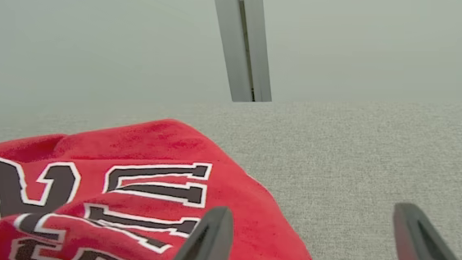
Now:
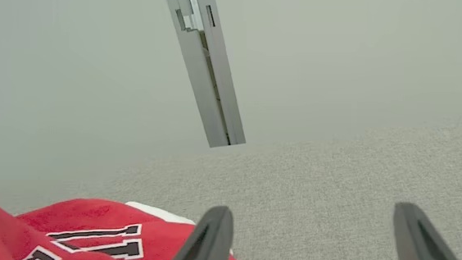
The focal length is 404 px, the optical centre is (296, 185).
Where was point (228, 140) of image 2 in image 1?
[253, 95]
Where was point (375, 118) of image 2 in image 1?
[416, 90]
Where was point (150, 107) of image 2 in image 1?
[172, 48]
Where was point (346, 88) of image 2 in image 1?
[390, 53]
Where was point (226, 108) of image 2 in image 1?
[254, 60]
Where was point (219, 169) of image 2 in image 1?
[243, 128]
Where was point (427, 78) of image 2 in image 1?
out of view
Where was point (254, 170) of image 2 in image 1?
[285, 134]
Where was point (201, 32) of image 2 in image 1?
out of view
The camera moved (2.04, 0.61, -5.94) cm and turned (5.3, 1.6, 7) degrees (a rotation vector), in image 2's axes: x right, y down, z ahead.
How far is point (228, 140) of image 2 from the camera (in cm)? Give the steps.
Same point in image 1: (253, 95)
Lens distortion: small
With the camera's turn undone = (253, 95) rotated by (-5.3, -1.6, -7) degrees = (234, 140)
Shift in x = 234 - 228 = 6 px, too small to triangulate
Depth by eye: about 83.1 cm
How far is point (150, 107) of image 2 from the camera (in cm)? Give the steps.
Same point in image 1: (172, 48)
Lens distortion: small
With the camera's turn undone = (172, 48) rotated by (-5.3, -1.6, -7) degrees = (149, 104)
Shift in y = 104 - 107 = -3 px, too small to triangulate
Depth by eye: about 78.3 cm
